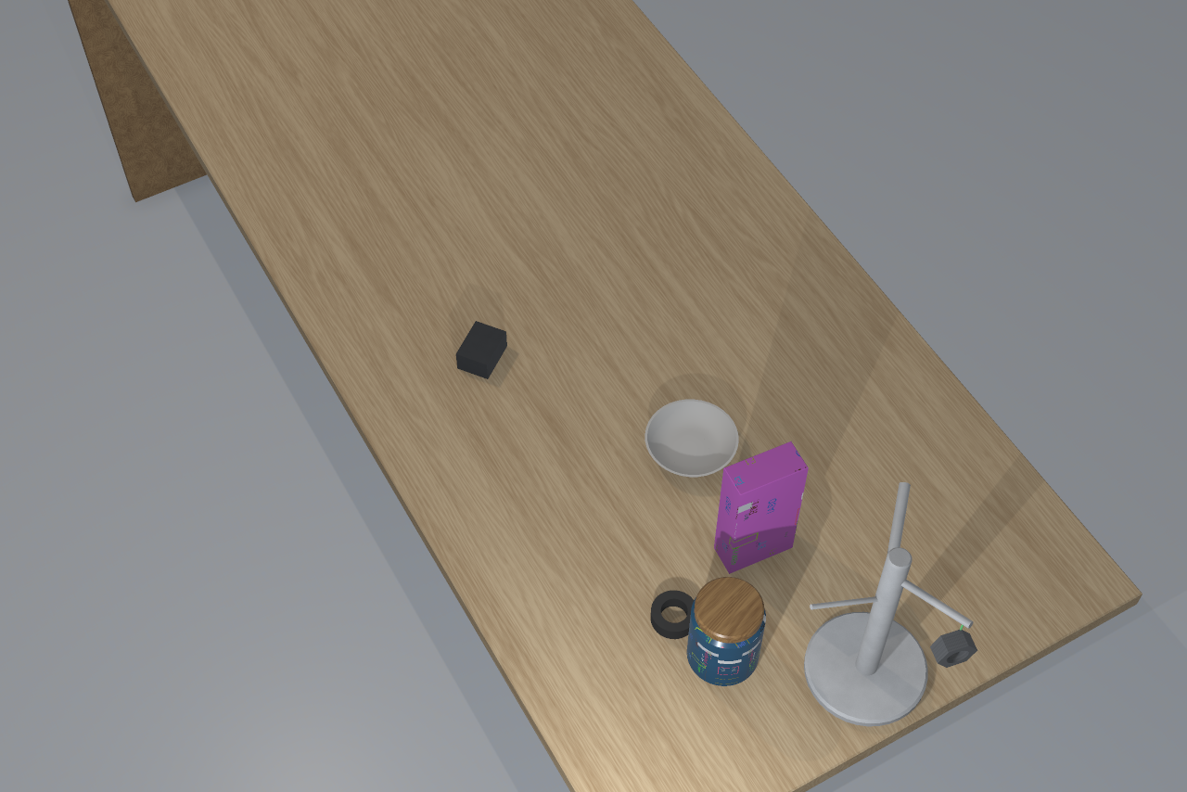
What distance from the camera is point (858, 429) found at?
83.93 inches

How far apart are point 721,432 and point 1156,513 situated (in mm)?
1242

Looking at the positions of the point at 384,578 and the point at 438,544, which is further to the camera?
the point at 384,578

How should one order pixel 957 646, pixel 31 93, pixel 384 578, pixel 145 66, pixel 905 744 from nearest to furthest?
pixel 957 646 < pixel 145 66 < pixel 905 744 < pixel 384 578 < pixel 31 93

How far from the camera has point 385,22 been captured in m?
2.570

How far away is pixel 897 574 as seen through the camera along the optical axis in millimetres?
1723

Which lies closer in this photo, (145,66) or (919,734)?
(145,66)

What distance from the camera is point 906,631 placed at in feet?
6.397

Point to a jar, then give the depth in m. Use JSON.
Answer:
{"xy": [726, 631], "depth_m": 1.830}

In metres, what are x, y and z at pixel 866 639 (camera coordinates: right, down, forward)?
(0.305, 0.272, 1.857)

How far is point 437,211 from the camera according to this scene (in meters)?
2.345

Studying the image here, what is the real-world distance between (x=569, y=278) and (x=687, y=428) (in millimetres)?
294

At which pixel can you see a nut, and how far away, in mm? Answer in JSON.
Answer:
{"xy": [953, 648], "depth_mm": 1710}

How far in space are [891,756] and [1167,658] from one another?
520mm

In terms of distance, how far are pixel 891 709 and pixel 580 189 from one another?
0.884m

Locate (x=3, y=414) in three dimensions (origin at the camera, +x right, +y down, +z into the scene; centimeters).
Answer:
(-110.9, 3.4, 311.9)

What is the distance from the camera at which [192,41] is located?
2.545m

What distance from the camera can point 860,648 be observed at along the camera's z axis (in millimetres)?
1891

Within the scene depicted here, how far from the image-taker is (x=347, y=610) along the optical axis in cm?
288.2
